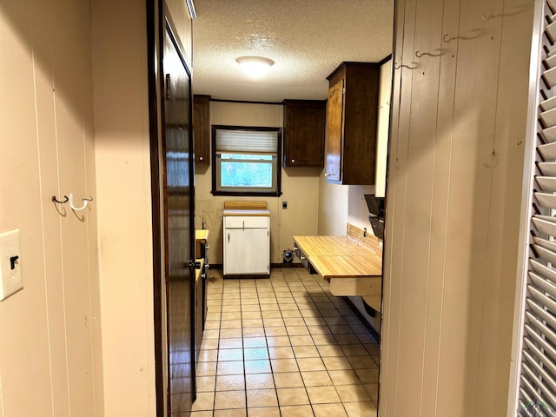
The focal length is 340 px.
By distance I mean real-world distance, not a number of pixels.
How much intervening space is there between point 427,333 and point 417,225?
1.18ft

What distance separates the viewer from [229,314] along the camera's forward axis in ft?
11.9

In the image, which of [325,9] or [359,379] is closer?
[325,9]

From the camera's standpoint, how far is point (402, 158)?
1.33 meters

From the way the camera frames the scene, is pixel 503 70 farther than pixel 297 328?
No

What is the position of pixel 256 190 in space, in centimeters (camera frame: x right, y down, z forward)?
(-32, -27, 523)

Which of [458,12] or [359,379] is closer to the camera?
[458,12]

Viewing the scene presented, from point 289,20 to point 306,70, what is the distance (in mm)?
1147

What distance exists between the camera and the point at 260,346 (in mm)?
2986

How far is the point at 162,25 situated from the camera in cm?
125

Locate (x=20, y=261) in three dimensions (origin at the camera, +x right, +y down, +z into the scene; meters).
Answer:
(-0.54, 0.11, 0.73)

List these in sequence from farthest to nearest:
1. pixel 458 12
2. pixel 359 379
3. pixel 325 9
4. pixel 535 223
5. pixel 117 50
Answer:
pixel 359 379 → pixel 325 9 → pixel 117 50 → pixel 458 12 → pixel 535 223

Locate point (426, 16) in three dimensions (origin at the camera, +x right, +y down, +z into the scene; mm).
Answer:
(503, -647, 1162)

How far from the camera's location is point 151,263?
1.25 m

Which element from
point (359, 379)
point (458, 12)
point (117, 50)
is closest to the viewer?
point (458, 12)

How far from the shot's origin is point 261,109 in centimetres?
507

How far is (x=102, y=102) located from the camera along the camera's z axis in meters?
1.17

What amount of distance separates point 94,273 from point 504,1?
55.0 inches

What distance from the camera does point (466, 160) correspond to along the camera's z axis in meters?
0.94

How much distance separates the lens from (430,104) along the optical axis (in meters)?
1.14

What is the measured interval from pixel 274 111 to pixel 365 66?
2157 mm

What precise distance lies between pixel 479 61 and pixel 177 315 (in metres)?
1.54

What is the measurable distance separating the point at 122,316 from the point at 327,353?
82.7 inches
